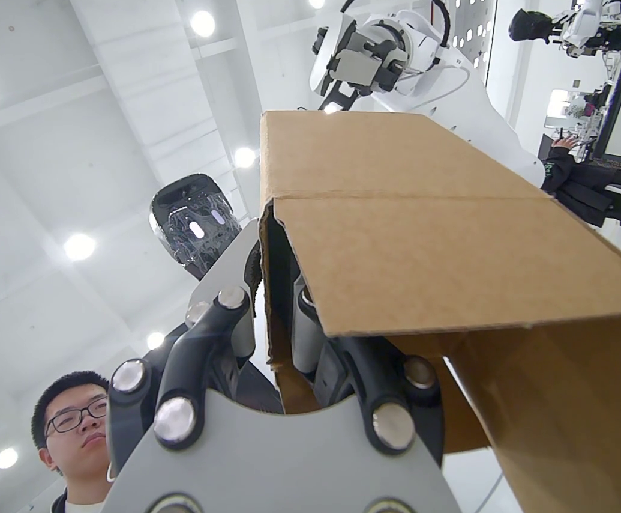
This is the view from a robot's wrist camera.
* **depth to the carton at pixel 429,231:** 9cm.
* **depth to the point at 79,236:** 274cm.
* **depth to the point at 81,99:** 237cm.
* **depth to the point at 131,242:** 316cm.
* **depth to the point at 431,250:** 9cm.
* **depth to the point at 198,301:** 9cm.
